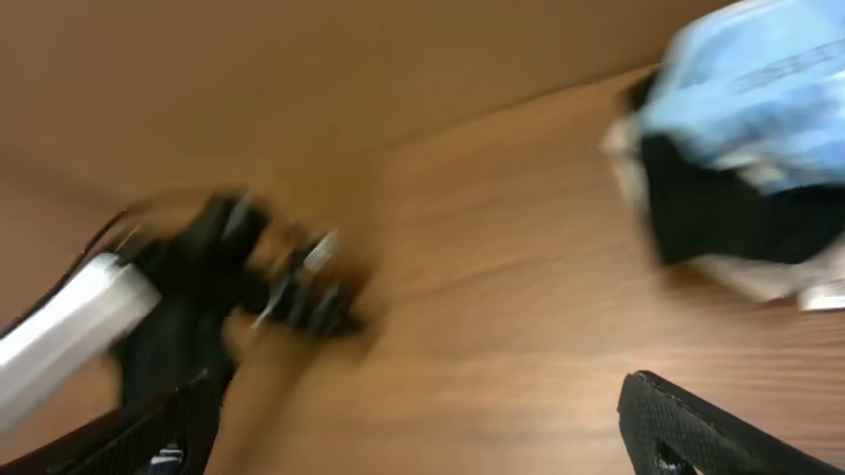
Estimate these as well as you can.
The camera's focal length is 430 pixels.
In the gripper's frame, the blue cloth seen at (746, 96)'s up/down displacement from the approach line is 35 mm up.
The black garment seen at (714, 217) is positioned to the gripper's right.
Relative to the jaws, the side-to-side position of the blue cloth is 240 mm right.
The axial distance from the jaws to the blue cloth is 257 mm.
